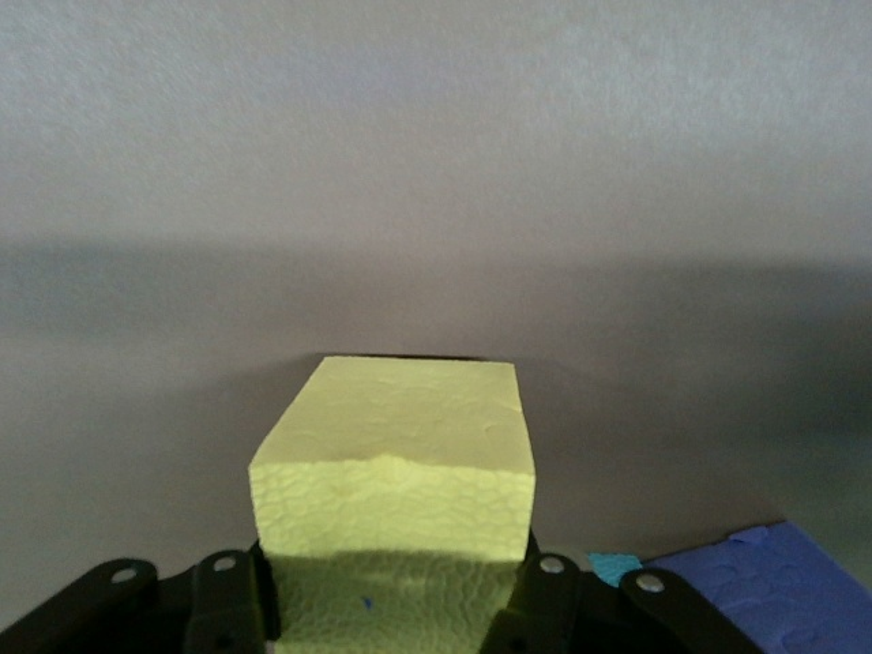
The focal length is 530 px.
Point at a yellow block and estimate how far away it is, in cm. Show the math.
Pixel: (391, 477)
Opposite edges: (254, 505), (532, 505)
Apparent size = 532 - 254 = 278 px
Actual size ≈ 5.8 cm
Depth = focal length × actual size / apparent size = 530 × 5.8 / 278 = 11.1 cm
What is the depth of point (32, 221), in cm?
16.3
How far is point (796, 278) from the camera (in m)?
0.175
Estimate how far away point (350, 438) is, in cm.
11.4
